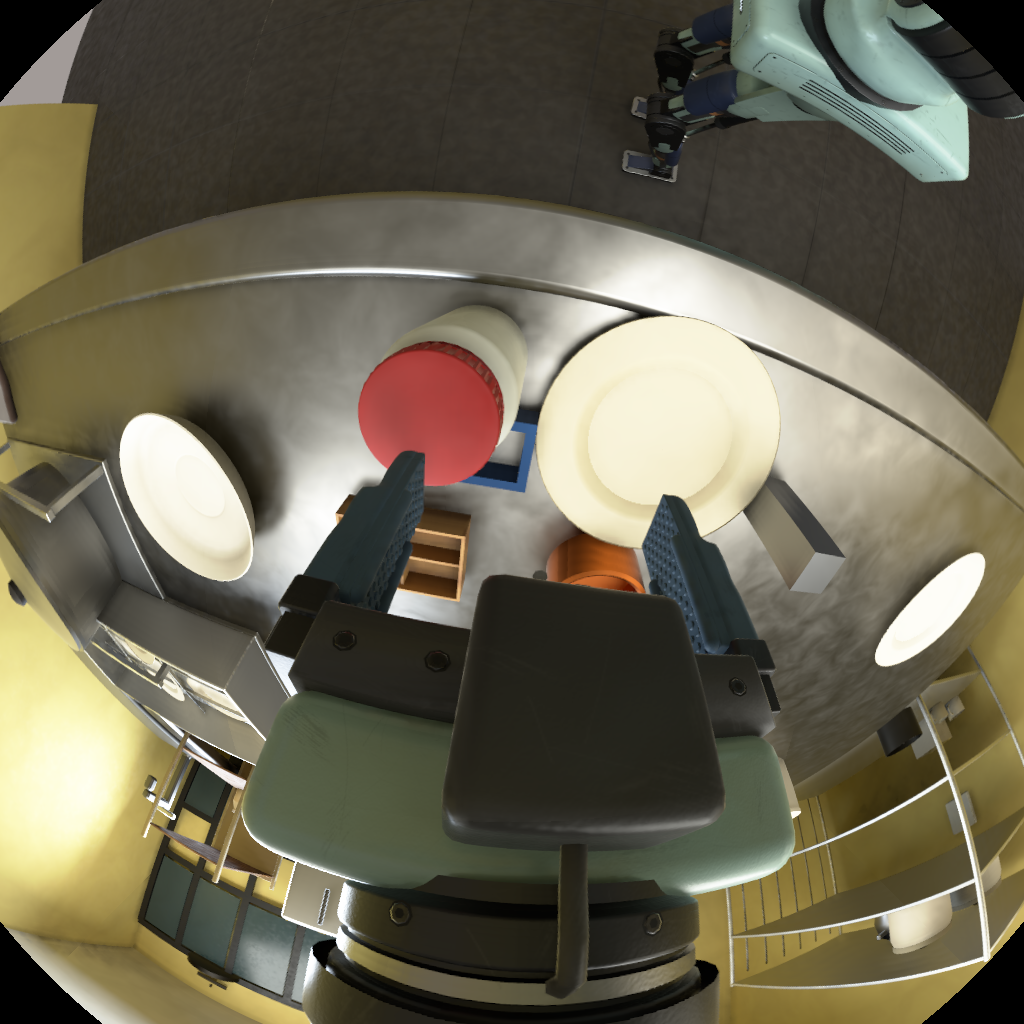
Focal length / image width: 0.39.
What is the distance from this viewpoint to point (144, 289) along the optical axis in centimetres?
23.5

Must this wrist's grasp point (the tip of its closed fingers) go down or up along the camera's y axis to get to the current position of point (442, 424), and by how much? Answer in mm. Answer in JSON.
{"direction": "up", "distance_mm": 35}

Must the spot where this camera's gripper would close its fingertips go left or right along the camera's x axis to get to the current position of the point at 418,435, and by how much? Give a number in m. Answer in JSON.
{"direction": "left", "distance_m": 0.055}

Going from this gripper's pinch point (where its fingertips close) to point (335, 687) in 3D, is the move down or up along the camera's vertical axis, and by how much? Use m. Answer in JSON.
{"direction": "down", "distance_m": 0.034}

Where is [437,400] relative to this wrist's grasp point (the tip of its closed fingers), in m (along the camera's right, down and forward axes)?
(-0.044, -0.045, 0.008)

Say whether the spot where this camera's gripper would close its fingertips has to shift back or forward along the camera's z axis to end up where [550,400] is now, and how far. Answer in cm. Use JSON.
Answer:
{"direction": "forward", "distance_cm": 13.8}

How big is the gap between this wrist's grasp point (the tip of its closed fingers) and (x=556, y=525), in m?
0.232

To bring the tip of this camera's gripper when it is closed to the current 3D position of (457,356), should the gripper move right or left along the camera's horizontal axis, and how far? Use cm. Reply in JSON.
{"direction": "left", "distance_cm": 3.5}

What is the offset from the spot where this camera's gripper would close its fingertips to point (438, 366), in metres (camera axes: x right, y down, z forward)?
(-0.043, -0.057, -0.001)

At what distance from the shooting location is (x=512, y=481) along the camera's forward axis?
1.080 feet

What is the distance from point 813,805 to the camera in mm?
1618

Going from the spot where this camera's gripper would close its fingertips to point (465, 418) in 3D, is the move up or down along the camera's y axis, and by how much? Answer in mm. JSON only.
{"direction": "up", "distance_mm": 37}

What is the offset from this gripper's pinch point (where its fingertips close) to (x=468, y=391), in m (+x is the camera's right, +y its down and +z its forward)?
(-0.030, -0.047, 0.005)

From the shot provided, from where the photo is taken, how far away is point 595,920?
0.028m

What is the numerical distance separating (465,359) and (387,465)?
0.065 m

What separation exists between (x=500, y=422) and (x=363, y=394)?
65 mm

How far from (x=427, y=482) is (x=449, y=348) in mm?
65

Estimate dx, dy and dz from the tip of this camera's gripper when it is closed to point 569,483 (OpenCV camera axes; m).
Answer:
(0.038, -0.021, 0.182)

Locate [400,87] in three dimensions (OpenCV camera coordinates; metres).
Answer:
(-0.335, -1.274, 0.653)

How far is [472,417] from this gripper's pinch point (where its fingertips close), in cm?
4.9
